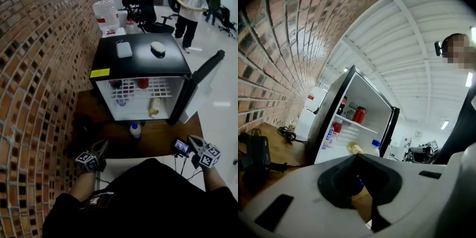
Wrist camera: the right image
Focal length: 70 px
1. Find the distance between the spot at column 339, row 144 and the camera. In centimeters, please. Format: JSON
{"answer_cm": 50.8}
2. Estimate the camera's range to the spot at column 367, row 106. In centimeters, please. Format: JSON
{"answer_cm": 55.4}
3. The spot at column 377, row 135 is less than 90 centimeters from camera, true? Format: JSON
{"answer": true}
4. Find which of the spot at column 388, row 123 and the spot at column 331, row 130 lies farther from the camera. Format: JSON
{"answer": "spot at column 388, row 123"}
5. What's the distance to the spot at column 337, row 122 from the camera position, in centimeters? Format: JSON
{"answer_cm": 42.4}
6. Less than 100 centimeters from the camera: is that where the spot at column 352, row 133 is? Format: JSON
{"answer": true}
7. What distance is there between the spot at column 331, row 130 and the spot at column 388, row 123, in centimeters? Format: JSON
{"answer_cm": 40.5}
